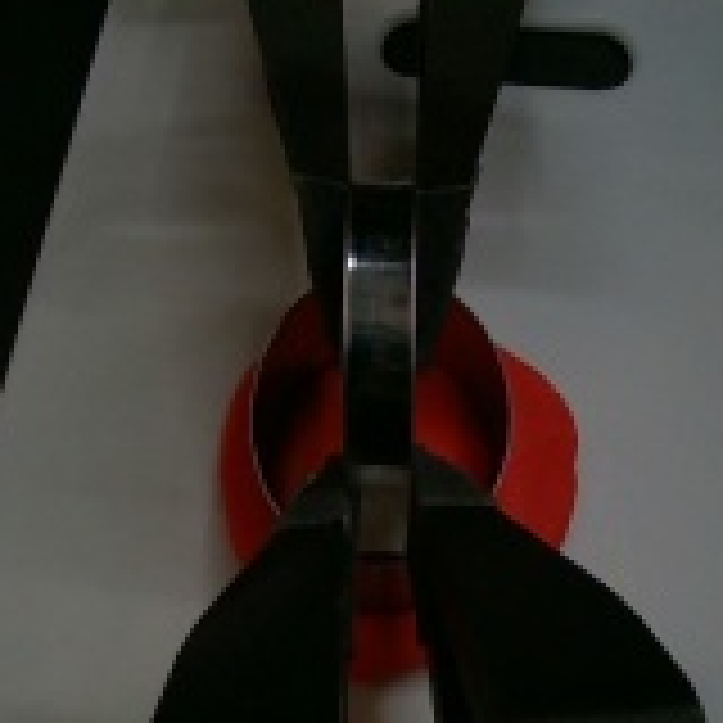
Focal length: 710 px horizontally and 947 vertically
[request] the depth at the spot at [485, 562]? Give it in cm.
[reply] 10.5 cm.
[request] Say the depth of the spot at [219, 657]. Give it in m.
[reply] 0.083 m.
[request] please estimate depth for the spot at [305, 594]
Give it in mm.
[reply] 98 mm.
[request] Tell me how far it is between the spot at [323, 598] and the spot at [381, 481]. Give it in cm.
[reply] 3.9 cm.
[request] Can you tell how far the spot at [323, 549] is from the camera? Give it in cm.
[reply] 11.2 cm.
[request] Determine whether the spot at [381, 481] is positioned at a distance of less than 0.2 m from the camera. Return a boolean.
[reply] True
